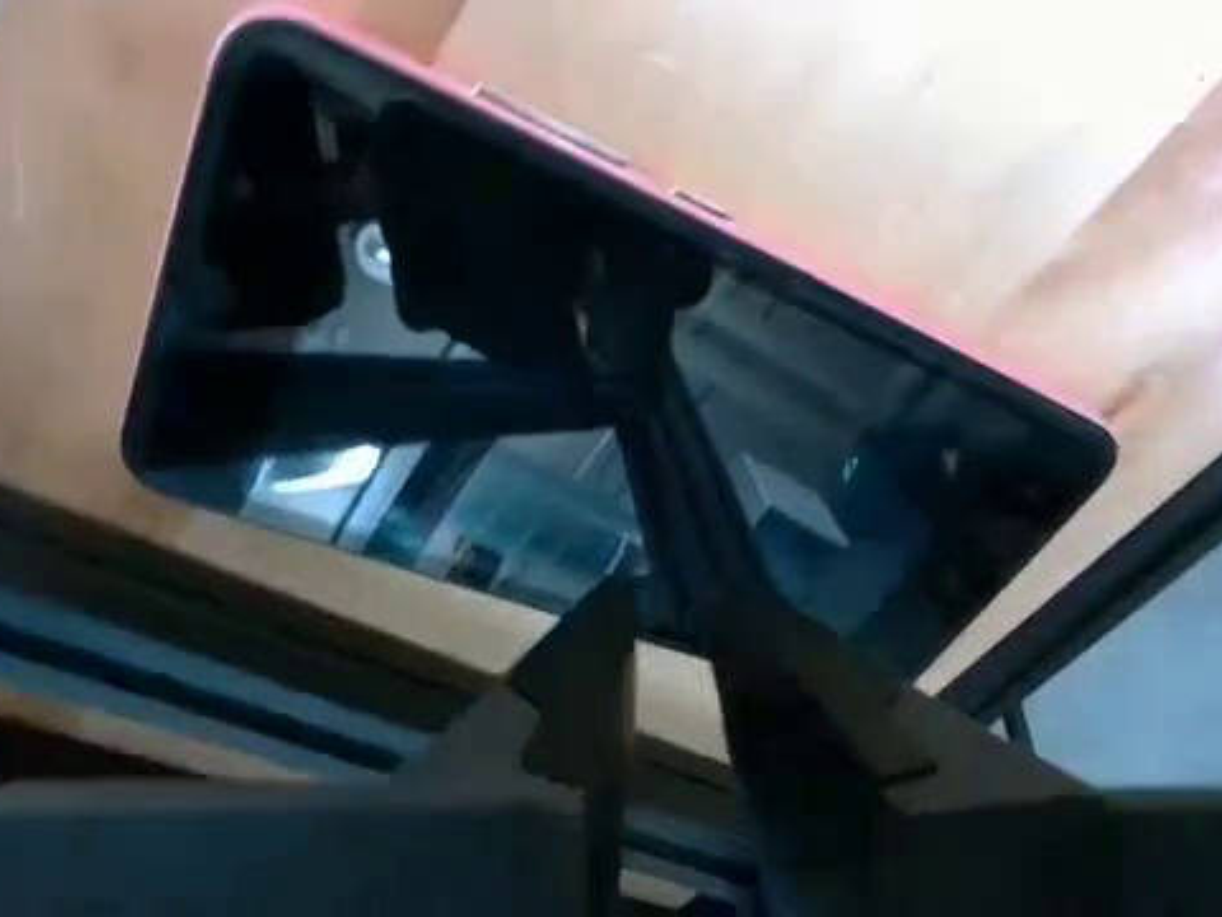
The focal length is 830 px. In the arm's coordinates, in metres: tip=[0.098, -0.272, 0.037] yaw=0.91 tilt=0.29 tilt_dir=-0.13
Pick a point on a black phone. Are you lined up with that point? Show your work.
Black phone: pixel (540, 332)
Going straight down, the gripper lands at: (626, 453)
Error right in the picture: about -0.013 m
Error up in the picture: about 0.024 m
Picture right, in the arm's axes = (cos(yaw), sin(yaw)) = (cos(0.91), sin(0.91)) = (0.614, 0.790)
Picture up, in the arm's axes = (-sin(yaw), cos(yaw)) = (-0.790, 0.614)
Move = error right * picture right + error up * picture up = -0.013 * (0.614, 0.790) + 0.024 * (-0.790, 0.614) = (-0.027, 0.004) m
Goal = tip + move = (0.098, -0.272) + (-0.027, 0.004) = (0.071, -0.268) m
Distance to move = sqrt((-0.027)^2 + 0.004^2) = 0.027 m
Lined up (within 0.02 m)? 0.027 >= 0.02, so no
